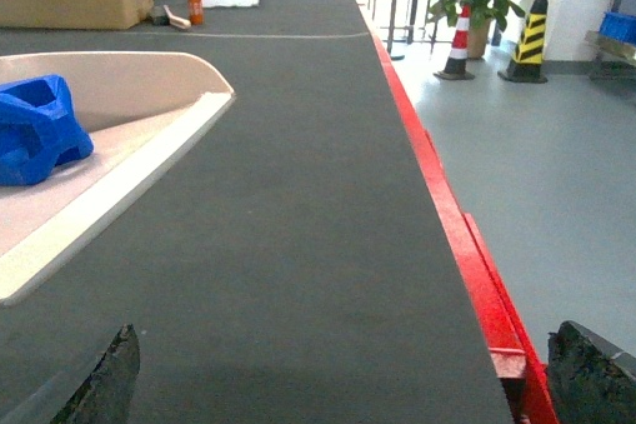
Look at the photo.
1. Is the fingertip distance to the scoop seen at [1, 134] shorter than 540 mm? Reply YES or NO.
YES
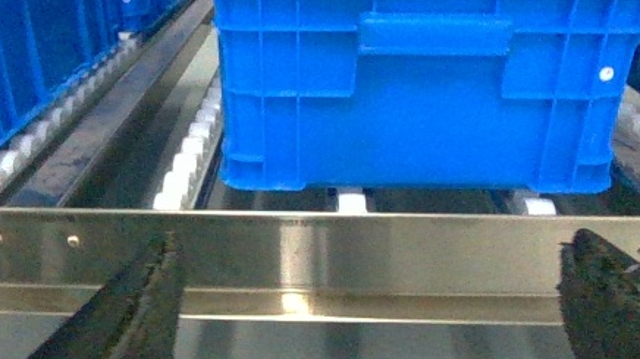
2. Is the fingertip distance to the large blue ribbed plastic crate seen at [426, 57] shorter than 600 mm? Reply YES or NO.
YES
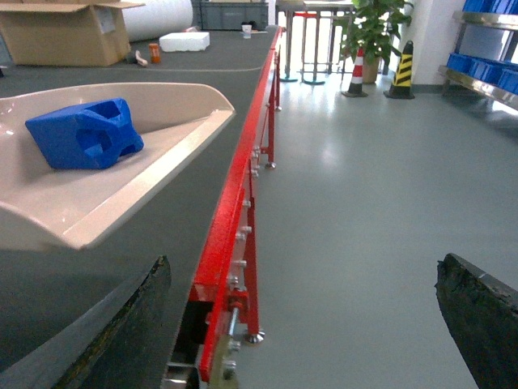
3. Is the fingertip distance to the tray seen at [154, 173] shorter than 300 mm? Reply YES or NO.
YES
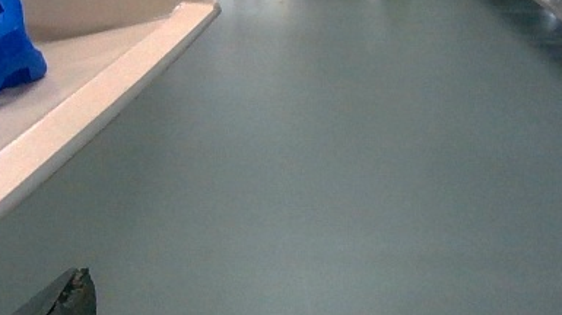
4. Is the fingertip distance to the tray seen at [85, 89] shorter than 100 mm? Reply YES or NO.
NO
